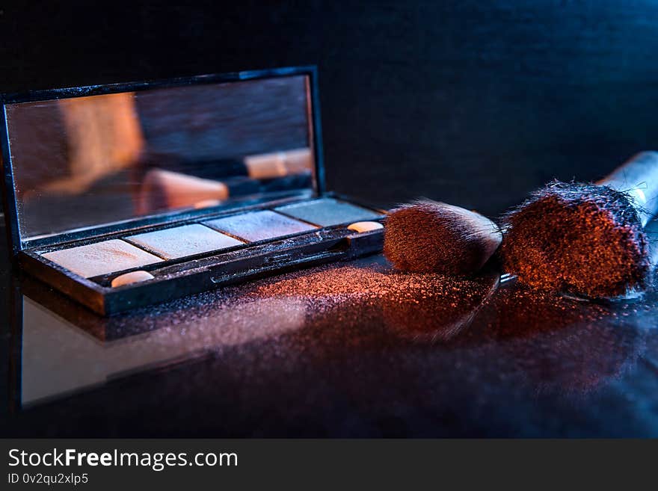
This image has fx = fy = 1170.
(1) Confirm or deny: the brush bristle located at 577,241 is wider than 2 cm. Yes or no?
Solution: Yes
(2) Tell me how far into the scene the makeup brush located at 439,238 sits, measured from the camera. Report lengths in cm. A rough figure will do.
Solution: 29 cm
